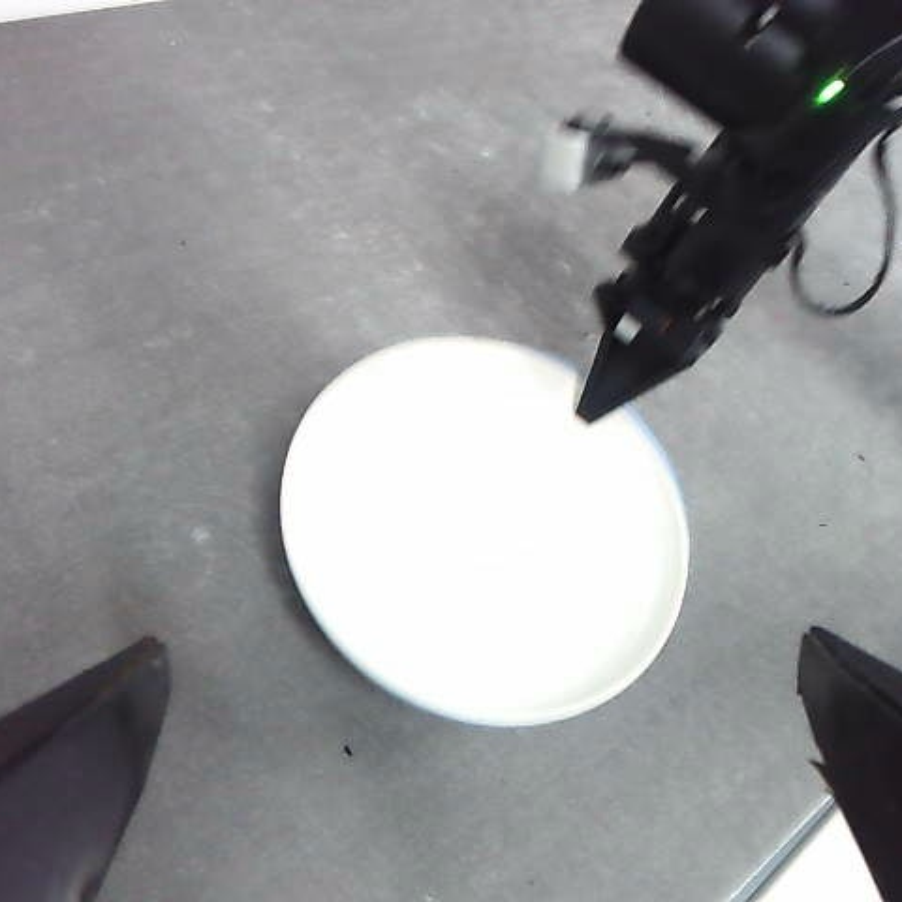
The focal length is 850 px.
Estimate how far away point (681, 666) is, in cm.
45.8
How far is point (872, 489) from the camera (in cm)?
56.8
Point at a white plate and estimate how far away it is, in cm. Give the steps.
Position in the image: (487, 544)
Endpoints: (282, 531), (686, 531)
Size in pixels = 686 - 282 = 404 px
Actual size ≈ 21.0 cm
Distance from the camera = focal length · actual size / size in pixels = 850 · 21.0 / 404 = 44.2 cm
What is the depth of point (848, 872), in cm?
41.3
